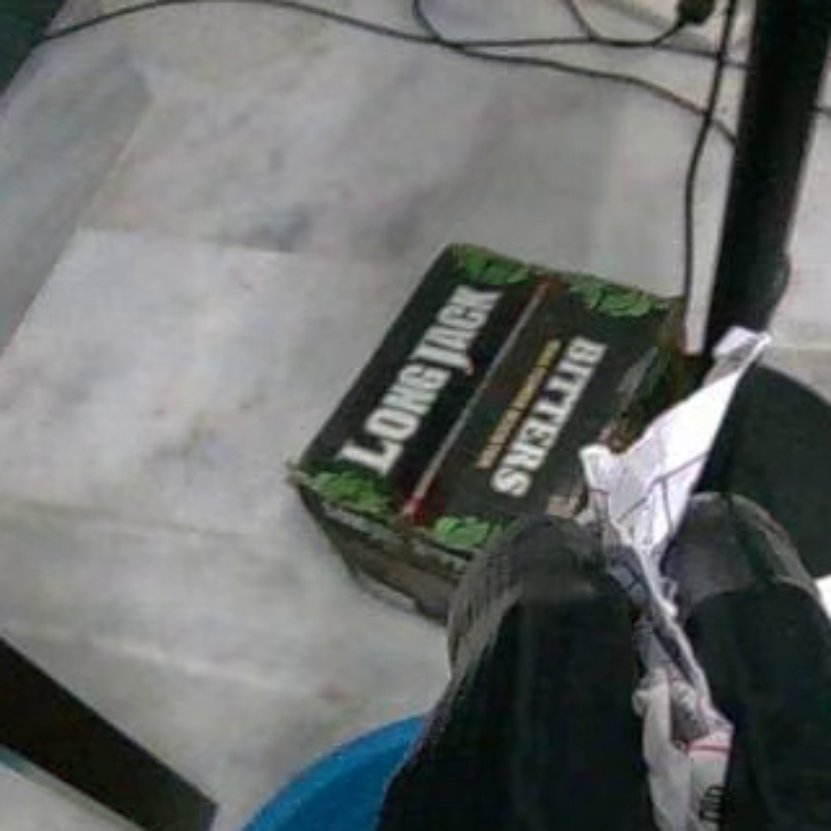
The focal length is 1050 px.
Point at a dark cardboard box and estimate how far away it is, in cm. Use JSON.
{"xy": [511, 363], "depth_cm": 68.0}
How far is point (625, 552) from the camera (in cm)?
8.1
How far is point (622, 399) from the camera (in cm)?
65.5
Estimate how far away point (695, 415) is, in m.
0.095
